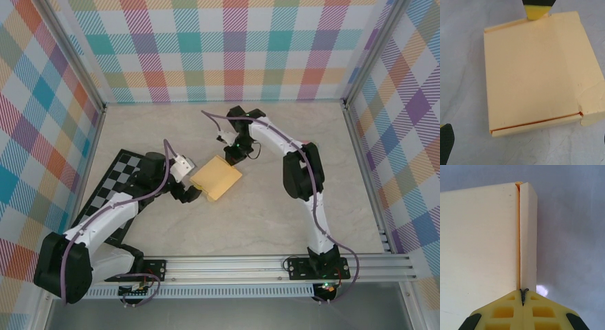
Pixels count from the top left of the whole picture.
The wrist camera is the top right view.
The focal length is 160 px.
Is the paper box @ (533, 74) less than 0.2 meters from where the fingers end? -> yes
